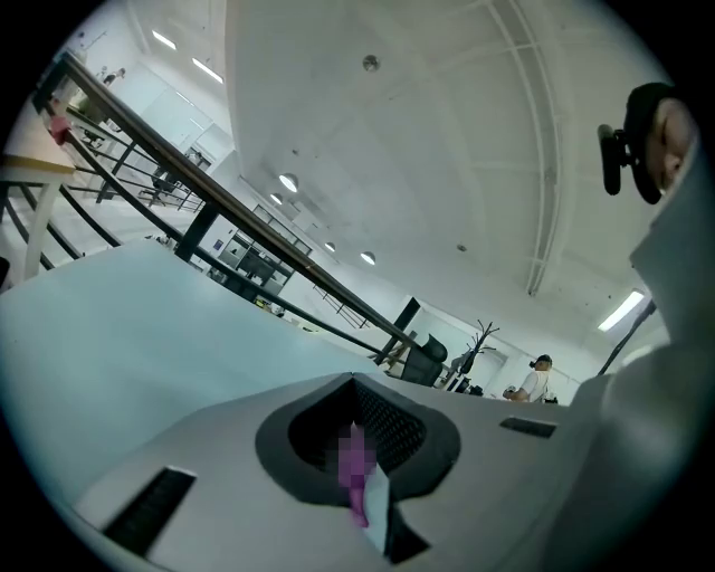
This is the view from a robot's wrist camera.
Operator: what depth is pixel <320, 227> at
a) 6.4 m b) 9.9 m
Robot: a
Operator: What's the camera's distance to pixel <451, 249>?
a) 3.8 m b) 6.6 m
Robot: a
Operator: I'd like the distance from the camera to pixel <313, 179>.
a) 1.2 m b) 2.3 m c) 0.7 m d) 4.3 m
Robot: d
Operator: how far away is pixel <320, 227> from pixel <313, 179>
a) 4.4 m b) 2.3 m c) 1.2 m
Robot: b
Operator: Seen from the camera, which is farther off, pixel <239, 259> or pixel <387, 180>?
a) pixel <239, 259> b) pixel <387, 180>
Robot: a
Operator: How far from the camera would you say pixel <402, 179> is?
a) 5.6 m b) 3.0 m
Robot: b
